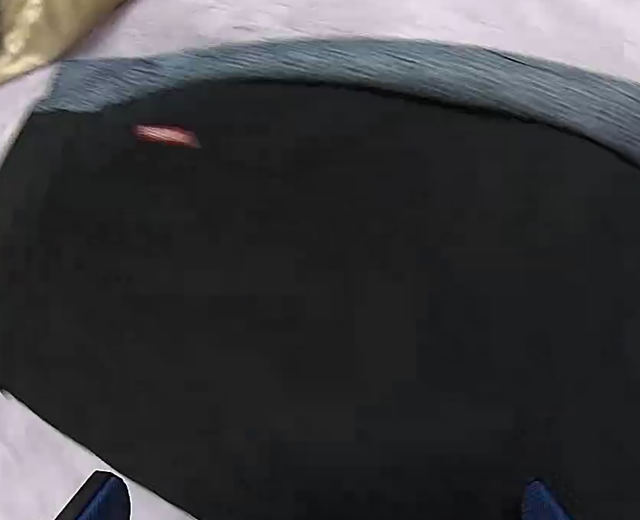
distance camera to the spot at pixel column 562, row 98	175 millimeters
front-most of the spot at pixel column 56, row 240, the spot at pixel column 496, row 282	The spot at pixel column 496, row 282
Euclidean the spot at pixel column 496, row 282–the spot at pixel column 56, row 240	216 millimeters
